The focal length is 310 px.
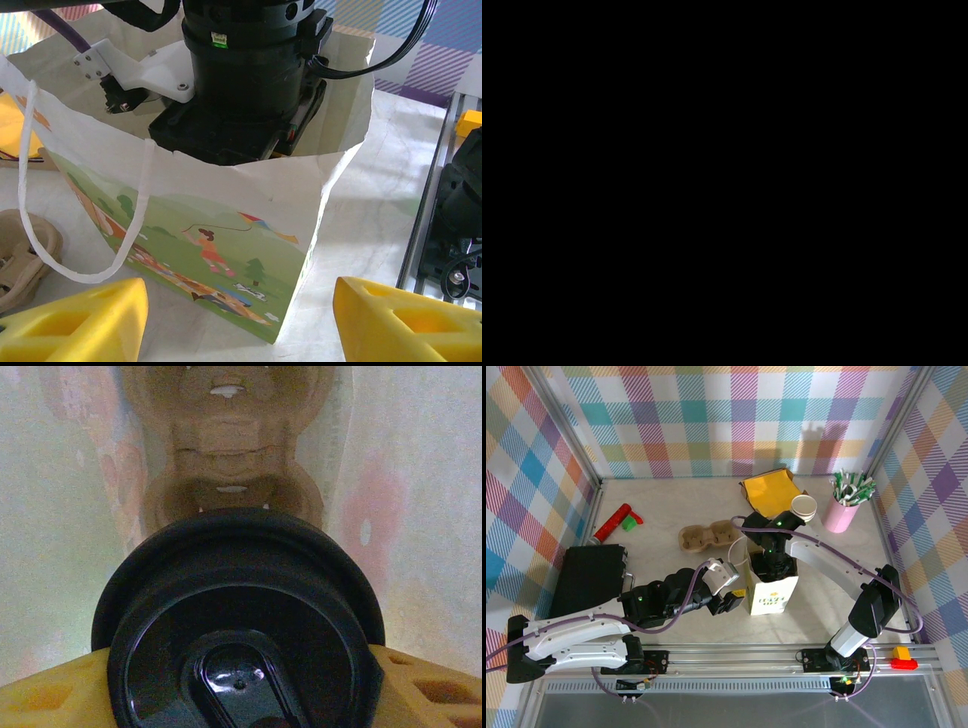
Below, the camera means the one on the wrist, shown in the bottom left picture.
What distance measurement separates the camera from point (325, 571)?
88 mm

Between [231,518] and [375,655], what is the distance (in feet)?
0.173

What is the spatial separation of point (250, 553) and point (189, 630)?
24mm

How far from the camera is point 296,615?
76 mm

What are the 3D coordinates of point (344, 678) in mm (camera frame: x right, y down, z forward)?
(26, 33, 79)

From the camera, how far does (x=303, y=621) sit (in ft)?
0.249

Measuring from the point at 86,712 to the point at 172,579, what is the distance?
3.4 centimetres

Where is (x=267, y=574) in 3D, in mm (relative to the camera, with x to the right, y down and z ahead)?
(6, 6, 70)

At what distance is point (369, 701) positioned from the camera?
8.2 centimetres

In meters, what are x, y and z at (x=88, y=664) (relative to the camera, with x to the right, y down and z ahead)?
(-0.039, 0.030, 0.079)

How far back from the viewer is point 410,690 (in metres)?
0.066

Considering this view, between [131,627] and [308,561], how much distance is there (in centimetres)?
4.7

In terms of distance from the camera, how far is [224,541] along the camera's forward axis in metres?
0.084

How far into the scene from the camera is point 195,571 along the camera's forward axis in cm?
7.1

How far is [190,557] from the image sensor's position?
0.079 meters

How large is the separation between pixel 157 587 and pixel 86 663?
0.101 feet

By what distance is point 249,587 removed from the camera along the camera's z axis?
7.4 cm

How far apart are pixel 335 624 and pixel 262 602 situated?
0.018 metres
